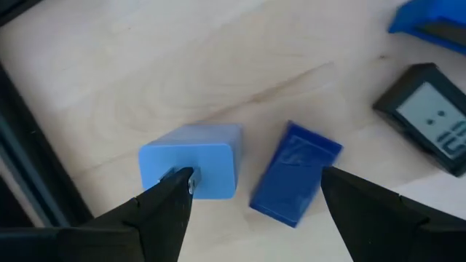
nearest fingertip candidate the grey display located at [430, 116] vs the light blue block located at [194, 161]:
light blue block
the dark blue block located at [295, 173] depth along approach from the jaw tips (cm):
3.1
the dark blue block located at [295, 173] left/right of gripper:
right
